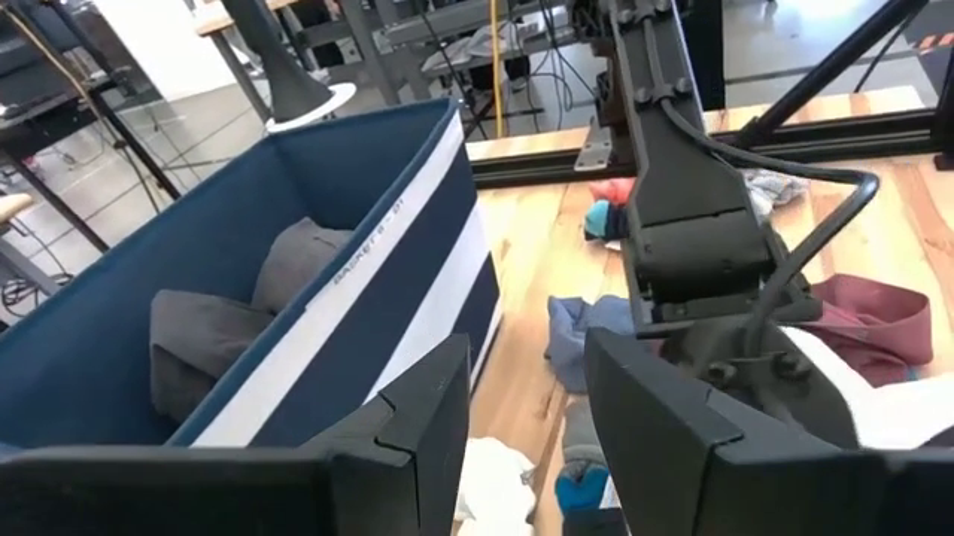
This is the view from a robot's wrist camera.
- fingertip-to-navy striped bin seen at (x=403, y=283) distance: 27 centimeters
